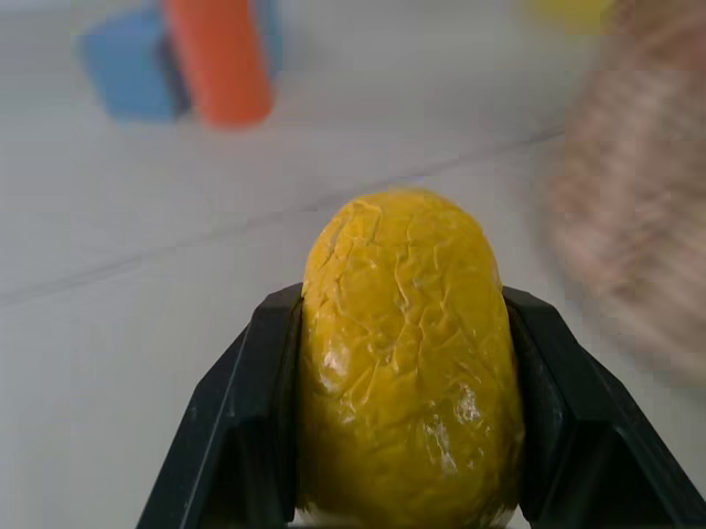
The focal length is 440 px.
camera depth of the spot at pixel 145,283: 21 cm
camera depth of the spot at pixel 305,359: 7 cm
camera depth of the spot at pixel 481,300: 7 cm
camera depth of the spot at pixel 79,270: 22 cm
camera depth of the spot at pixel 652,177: 15 cm
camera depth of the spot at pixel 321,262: 8 cm
